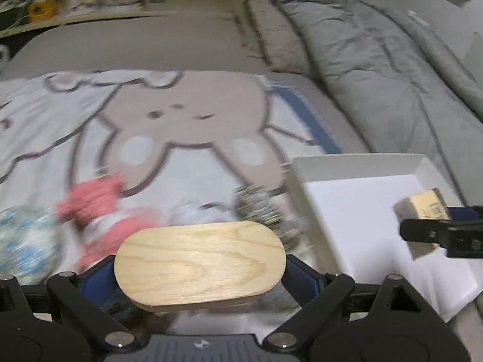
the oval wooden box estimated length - 8.2 centimeters
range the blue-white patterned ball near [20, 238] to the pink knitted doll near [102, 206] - 9.6 centimeters
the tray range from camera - 37.3 centimeters
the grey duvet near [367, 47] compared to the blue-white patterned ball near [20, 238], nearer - The blue-white patterned ball
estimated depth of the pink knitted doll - 27.4 centimeters
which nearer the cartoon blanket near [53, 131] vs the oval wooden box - The oval wooden box
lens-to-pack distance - 17.7 centimeters
